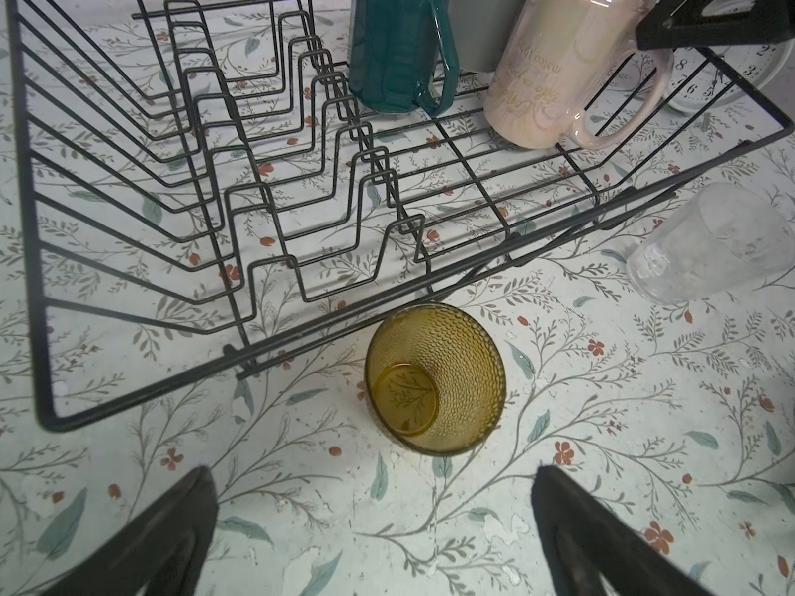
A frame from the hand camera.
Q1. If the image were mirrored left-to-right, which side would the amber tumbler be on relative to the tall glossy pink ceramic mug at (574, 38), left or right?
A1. Right.

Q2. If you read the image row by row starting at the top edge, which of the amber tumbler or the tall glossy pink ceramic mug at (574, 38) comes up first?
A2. The tall glossy pink ceramic mug.

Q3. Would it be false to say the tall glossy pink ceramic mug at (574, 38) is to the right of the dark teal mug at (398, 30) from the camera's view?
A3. No.

